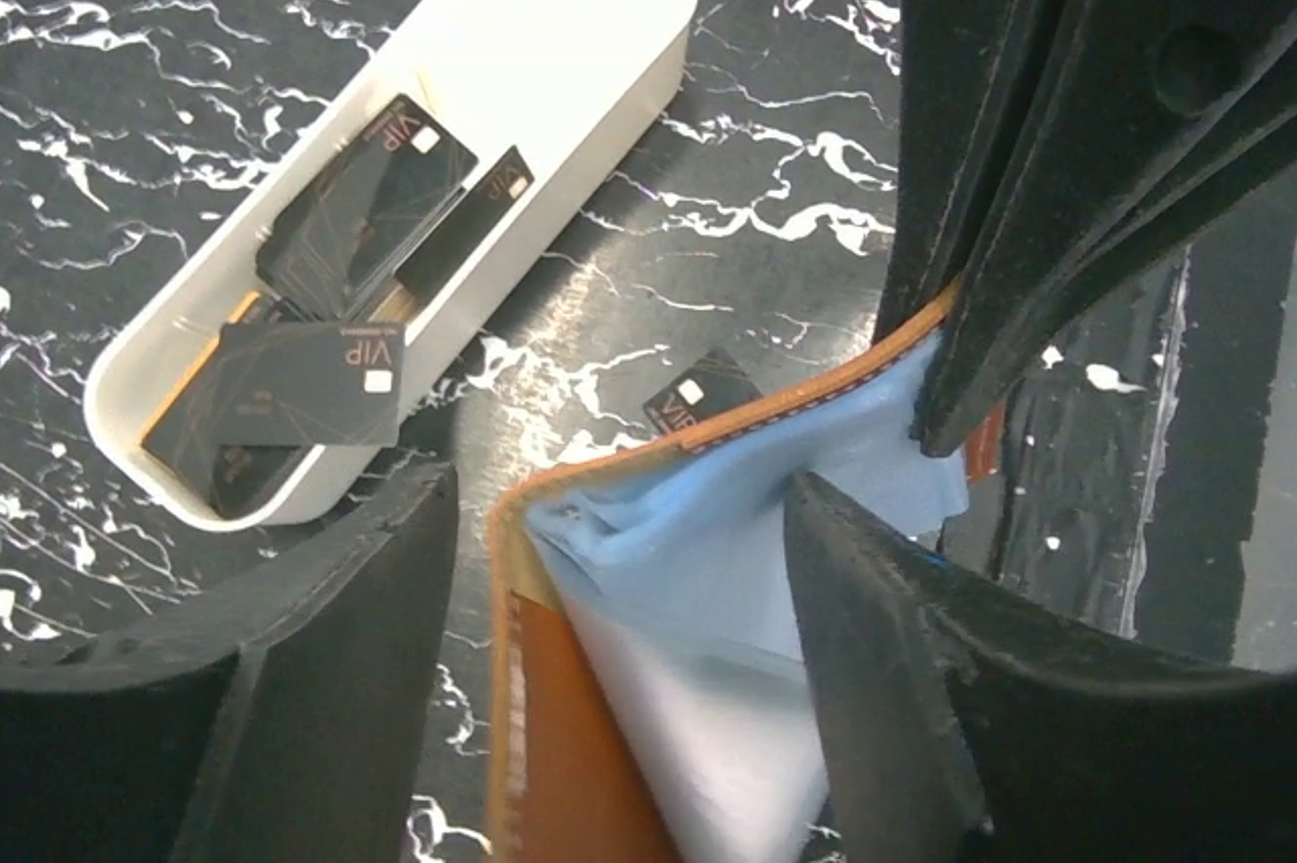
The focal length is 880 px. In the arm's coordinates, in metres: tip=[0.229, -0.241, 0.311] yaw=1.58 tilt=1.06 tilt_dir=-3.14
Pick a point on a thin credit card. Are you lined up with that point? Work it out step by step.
Thin credit card: pixel (373, 199)
Going straight down, the gripper lands at: (614, 489)
Offset right in the image ≈ -0.113 m
Offset up in the image ≈ 0.147 m
Image right, in the arm's axes = (cos(yaw), sin(yaw)) = (cos(1.58), sin(1.58)) = (-0.009, 1.000)
Image up, in the arm's axes = (-sin(yaw), cos(yaw)) = (-1.000, -0.009)
Move = offset right × image right + offset up × image up = -0.113 × (-0.009, 1.000) + 0.147 × (-1.000, -0.009) = (-0.146, -0.114) m
Goal = tip + move = (0.229, -0.241) + (-0.146, -0.114) = (0.083, -0.355) m
Length of the move = √((-0.146)² + (-0.114)²) = 0.185 m
Lined up (within 0.02 m)? 0.185 ≥ 0.02, so no
